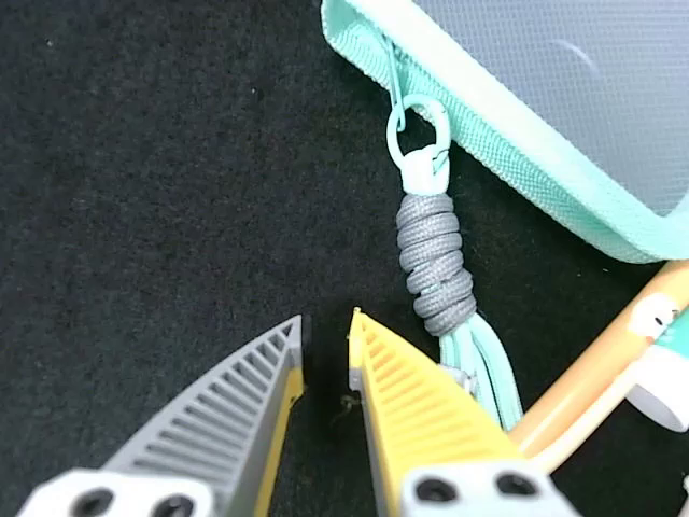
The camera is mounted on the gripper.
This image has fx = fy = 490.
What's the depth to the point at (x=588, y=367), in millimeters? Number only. 129
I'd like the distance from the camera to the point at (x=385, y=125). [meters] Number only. 0.145
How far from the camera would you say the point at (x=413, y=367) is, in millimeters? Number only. 108
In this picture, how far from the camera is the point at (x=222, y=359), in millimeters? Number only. 136
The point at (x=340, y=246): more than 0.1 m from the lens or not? yes
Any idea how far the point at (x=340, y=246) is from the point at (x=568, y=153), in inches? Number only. 2.5
